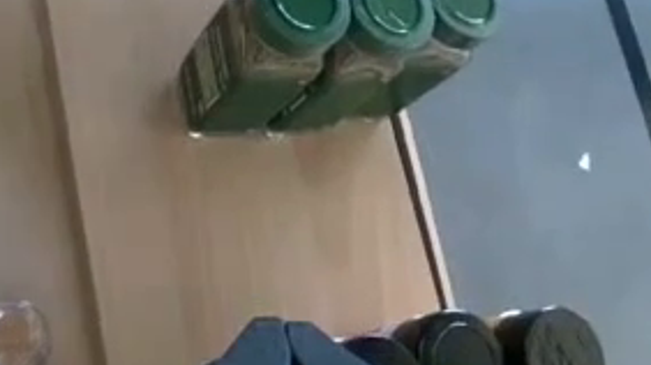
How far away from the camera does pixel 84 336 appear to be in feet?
1.230

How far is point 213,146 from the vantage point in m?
0.399

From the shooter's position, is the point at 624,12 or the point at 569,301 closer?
the point at 569,301

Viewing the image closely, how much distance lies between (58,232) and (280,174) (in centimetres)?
12.5

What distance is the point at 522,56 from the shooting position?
6.113 ft

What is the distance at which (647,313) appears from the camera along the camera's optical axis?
181.5 centimetres

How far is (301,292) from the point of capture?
39.8 centimetres

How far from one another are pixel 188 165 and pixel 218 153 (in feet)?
0.062

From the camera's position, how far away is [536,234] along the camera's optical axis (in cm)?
172.4

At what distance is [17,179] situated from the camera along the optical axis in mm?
384

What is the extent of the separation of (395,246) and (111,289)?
16.8 centimetres

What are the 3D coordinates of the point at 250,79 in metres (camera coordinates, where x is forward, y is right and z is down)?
(0.340, -0.035, -0.046)

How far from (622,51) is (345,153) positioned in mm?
1789

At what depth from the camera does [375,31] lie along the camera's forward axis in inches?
13.19

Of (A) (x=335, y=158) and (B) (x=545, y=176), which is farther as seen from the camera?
(B) (x=545, y=176)

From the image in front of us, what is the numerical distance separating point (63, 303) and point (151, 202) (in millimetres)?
72

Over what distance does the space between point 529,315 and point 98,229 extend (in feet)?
0.659

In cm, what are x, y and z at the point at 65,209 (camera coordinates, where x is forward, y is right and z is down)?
(39.2, -14.2, 1.4)

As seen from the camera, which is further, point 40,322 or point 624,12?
point 624,12

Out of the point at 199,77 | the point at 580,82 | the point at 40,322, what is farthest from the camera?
the point at 580,82

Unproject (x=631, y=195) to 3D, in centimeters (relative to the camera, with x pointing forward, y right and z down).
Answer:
(190.2, 71.5, 3.4)

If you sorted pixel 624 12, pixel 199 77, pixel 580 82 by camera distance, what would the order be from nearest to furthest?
pixel 199 77 → pixel 580 82 → pixel 624 12

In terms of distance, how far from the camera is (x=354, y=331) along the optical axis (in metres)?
0.407
